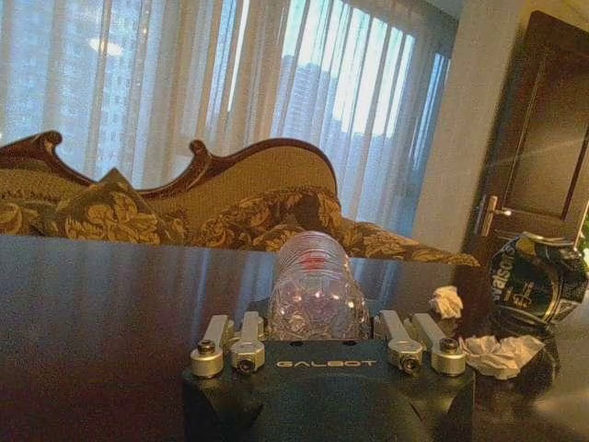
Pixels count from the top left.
Depth estimate for pixel <445, 52>, please. Answer in m. Answer in JSON.
Answer:
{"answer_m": 3.03}
What is the distance between pixel <388, 63> and pixel <445, 52>, measured point to point? Answer in m. Answer in JSON.
Answer:
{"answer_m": 0.63}
Which one is farther, camera-wise: pixel <346, 45> or pixel <117, 279>? Answer in JSON.
Answer:
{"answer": "pixel <346, 45>"}
